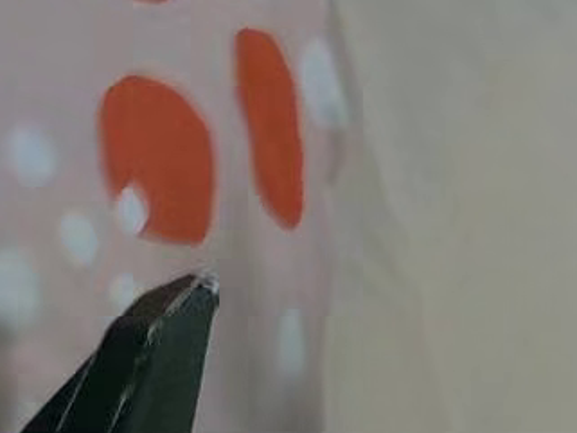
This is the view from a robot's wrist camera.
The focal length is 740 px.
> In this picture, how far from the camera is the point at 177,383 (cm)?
10.2
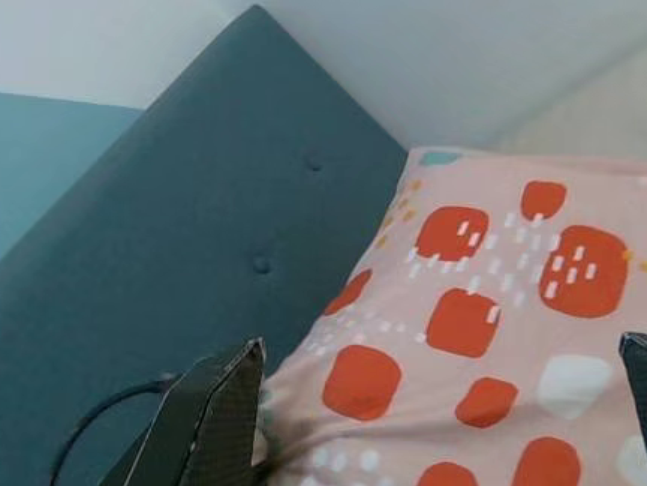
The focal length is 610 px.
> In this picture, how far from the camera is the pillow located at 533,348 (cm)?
43.6
